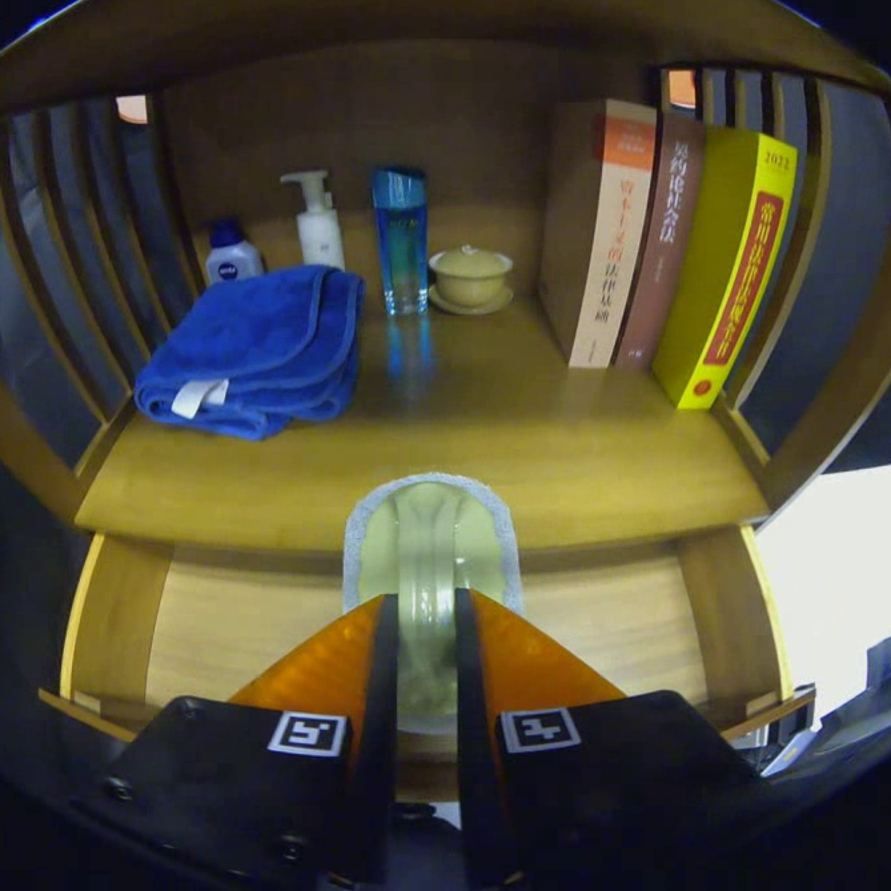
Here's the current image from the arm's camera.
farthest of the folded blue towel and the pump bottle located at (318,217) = The pump bottle
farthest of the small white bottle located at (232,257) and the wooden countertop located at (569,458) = The small white bottle
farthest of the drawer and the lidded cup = The lidded cup
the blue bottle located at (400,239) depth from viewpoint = 38.8cm
